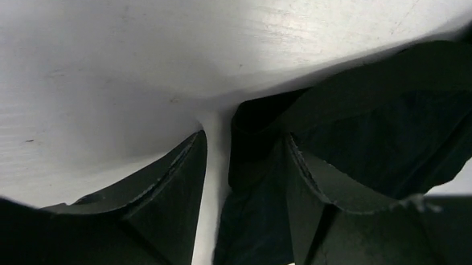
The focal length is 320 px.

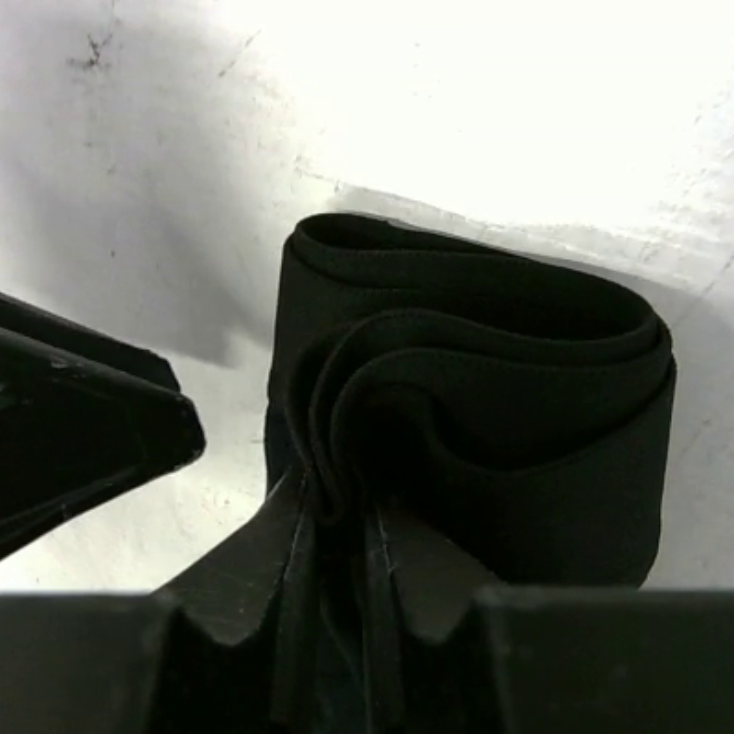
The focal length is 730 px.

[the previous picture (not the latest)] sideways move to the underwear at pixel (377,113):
right by 0.083 m
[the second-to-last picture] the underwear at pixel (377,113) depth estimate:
0.204 m
